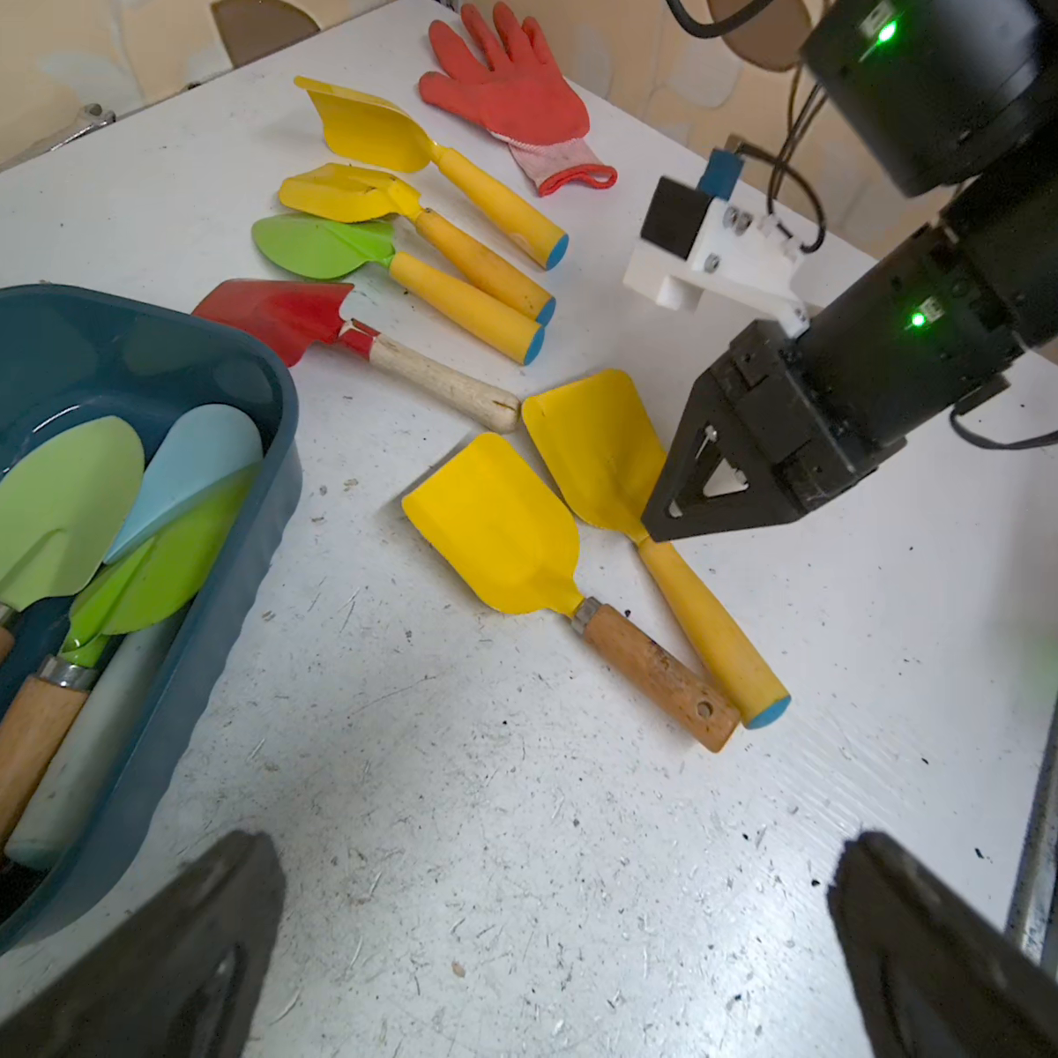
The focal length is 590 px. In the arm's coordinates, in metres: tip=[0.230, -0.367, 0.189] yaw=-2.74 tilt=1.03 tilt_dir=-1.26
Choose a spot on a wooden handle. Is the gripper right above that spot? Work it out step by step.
Wooden handle: pixel (162, 567)
Spot straight below the gripper: (496, 893)
Error right in the picture ~ -0.146 m
Error up in the picture ~ 0.109 m
Picture right, in the arm's axes = (cos(yaw), sin(yaw)) = (cos(-2.74), sin(-2.74)) = (-0.920, -0.391)
Picture up, in the arm's axes = (-sin(yaw), cos(yaw)) = (0.391, -0.920)
Move = error right * picture right + error up * picture up = -0.146 * (-0.920, -0.391) + 0.109 * (0.391, -0.920) = (0.177, -0.043) m
New position = tip + move = (0.230, -0.367) + (0.177, -0.043) = (0.407, -0.410) m
Length of the move = sqrt(0.177**2 + (-0.043)**2) = 0.182 m
Lined up (within 0.02 m)? 0.182 >= 0.02, so no
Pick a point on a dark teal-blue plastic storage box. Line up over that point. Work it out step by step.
Dark teal-blue plastic storage box: pixel (17, 366)
Spot straight below the gripper: (496, 893)
Error right in the picture ~ -0.237 m
Error up in the picture ~ 0.199 m
Picture right, in the arm's axes = (cos(yaw), sin(yaw)) = (cos(-2.74), sin(-2.74)) = (-0.920, -0.391)
Picture up, in the arm's axes = (-sin(yaw), cos(yaw)) = (0.391, -0.920)
Move = error right * picture right + error up * picture up = -0.237 * (-0.920, -0.391) + 0.199 * (0.391, -0.920) = (0.296, -0.090) m
New position = tip + move = (0.230, -0.367) + (0.296, -0.090) = (0.526, -0.457) m
Length of the move = sqrt(0.296**2 + (-0.090)**2) = 0.309 m
Lined up already (within 0.02 m)? 0.309 >= 0.02, so no
